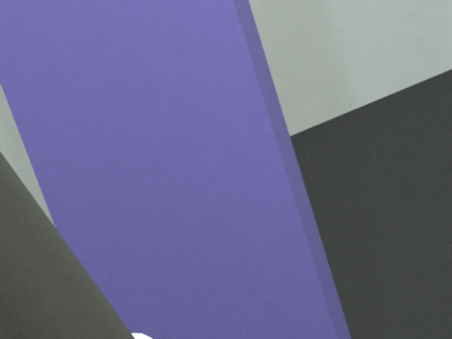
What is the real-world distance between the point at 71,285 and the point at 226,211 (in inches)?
40.88

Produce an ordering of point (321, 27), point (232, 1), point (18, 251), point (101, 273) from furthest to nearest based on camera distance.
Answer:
point (321, 27) → point (101, 273) → point (232, 1) → point (18, 251)

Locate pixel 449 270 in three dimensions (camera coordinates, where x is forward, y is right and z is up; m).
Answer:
(2.358, 0.334, -0.150)

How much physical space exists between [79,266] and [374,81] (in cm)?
244.0

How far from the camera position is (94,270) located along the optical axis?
1.69m

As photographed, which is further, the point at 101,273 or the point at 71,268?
the point at 101,273

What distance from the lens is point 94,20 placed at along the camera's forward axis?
154.8 centimetres

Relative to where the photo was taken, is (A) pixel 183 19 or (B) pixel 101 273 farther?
(B) pixel 101 273

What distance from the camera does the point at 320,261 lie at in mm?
1642

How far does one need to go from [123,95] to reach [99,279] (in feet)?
0.74

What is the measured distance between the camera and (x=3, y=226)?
1.836 ft

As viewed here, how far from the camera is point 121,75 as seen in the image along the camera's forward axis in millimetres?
1570

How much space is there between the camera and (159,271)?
167.1cm

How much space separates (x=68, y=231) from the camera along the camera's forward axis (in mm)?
1674

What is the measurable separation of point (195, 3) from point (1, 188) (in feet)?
3.18

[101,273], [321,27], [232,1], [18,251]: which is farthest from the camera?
[321,27]

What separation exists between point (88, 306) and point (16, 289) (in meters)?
0.03

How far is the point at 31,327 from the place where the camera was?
574mm

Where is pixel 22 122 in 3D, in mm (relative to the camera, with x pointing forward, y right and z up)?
(1624, -210, 48)

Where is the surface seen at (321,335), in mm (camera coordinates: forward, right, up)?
(1661, 101, -175)

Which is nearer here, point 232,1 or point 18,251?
point 18,251

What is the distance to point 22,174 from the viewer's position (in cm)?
283.4
